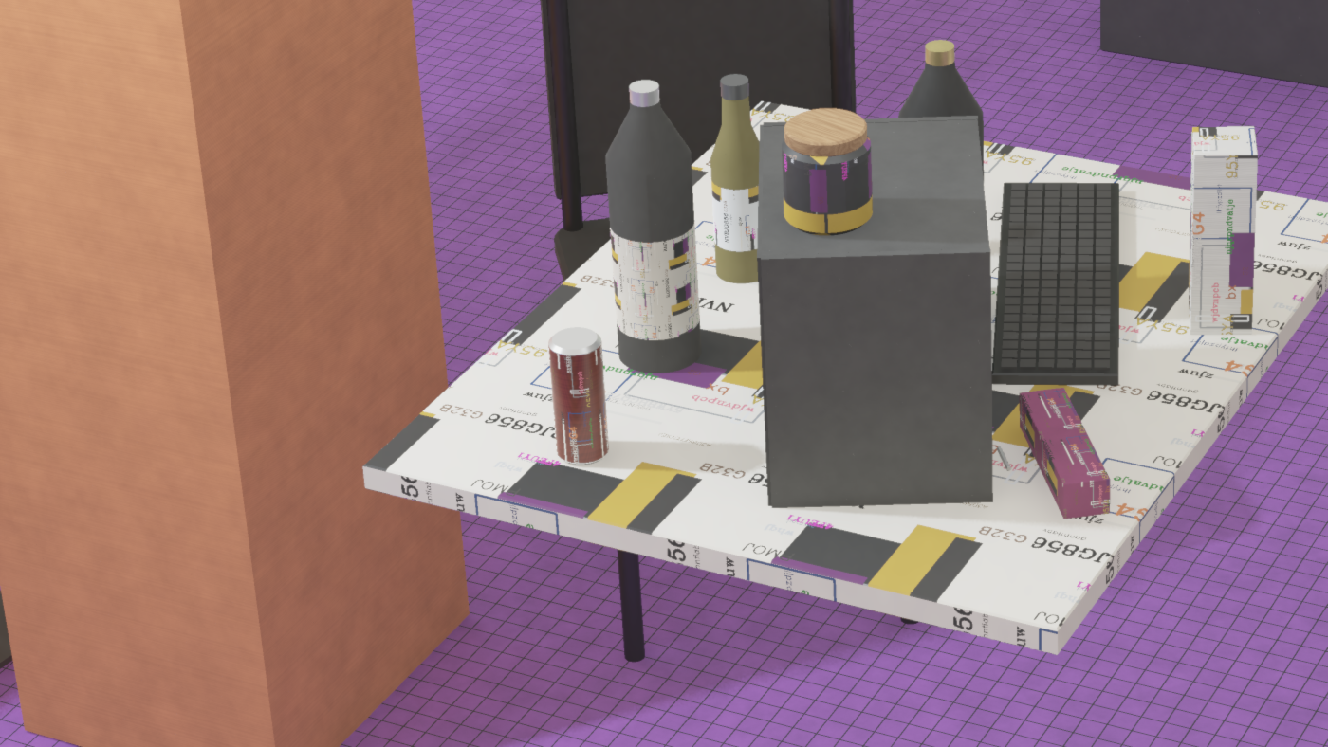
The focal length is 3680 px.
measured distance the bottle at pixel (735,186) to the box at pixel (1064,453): 55 cm
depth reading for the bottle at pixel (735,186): 395 cm
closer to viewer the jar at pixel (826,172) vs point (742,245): the jar at pixel (826,172)
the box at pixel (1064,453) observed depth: 359 cm
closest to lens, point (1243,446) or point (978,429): point (978,429)
